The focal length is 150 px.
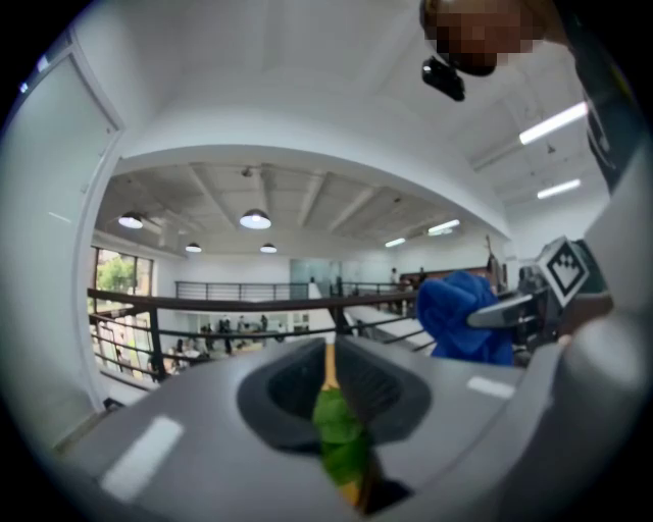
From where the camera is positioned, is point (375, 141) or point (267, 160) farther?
point (375, 141)

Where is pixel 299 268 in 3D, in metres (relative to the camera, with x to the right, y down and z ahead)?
(-1.140, 0.260, 6.136)

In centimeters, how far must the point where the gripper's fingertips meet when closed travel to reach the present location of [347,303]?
100.6

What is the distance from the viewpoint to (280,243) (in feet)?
19.660

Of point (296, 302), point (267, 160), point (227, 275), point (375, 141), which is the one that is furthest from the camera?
point (227, 275)

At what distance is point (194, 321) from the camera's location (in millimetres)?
4361

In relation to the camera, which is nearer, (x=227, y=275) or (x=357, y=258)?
(x=227, y=275)

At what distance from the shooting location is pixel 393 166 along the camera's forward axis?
1332 mm

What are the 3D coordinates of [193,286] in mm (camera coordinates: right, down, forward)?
(-4924, 910, 4551)

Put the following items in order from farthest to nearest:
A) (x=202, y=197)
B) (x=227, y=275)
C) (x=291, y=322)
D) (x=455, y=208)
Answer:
(x=291, y=322) > (x=227, y=275) > (x=202, y=197) > (x=455, y=208)

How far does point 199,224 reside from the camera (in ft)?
13.660

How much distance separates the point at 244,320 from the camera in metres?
4.827

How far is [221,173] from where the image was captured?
9.103 feet

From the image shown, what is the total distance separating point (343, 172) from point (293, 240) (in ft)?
16.721

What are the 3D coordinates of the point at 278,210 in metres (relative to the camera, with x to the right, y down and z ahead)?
(-1.683, -1.760, 4.931)

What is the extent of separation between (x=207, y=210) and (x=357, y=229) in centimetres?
526.6

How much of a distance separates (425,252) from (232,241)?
7.295 meters

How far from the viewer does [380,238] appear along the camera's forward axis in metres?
6.590

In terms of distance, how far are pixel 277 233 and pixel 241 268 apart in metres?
1.956

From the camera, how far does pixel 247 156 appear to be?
102.6 centimetres

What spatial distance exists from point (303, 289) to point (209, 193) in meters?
4.520

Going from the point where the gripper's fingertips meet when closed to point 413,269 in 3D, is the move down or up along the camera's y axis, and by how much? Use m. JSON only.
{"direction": "down", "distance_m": 0.239}

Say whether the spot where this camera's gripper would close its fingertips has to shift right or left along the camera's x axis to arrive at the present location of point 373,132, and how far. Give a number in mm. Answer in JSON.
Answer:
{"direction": "right", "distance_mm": 513}

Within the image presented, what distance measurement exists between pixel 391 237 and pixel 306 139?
19.603 feet

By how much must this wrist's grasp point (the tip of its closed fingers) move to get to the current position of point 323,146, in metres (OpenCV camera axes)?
(-0.040, -1.035, 1.007)

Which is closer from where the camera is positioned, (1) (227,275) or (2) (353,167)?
(2) (353,167)

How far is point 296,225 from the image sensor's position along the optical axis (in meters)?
6.061
